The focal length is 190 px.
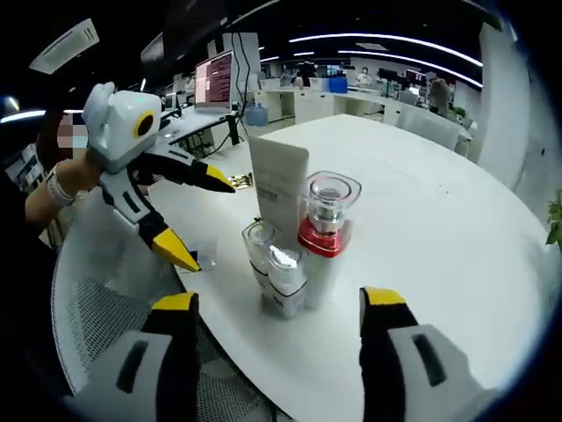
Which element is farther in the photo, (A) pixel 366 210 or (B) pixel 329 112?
(B) pixel 329 112

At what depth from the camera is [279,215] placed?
0.517ft

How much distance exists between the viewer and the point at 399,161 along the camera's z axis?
490 millimetres

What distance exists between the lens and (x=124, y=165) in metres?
0.129

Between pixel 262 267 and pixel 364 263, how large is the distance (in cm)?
17.0

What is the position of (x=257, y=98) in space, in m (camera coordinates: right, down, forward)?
(-0.431, -2.217, 3.192)

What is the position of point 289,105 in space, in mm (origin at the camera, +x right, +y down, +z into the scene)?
(206, -2156, 3356)

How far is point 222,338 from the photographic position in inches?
7.03

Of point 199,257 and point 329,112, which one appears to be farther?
point 329,112

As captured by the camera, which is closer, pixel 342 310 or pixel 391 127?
pixel 342 310

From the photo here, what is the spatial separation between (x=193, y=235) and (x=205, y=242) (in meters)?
0.035

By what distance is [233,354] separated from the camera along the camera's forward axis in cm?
16.2

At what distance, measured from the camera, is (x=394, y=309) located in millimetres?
72

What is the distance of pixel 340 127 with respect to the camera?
2.504 feet

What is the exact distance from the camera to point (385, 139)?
25.50 inches

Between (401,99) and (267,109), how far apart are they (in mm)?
2866

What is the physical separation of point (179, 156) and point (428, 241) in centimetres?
42.1
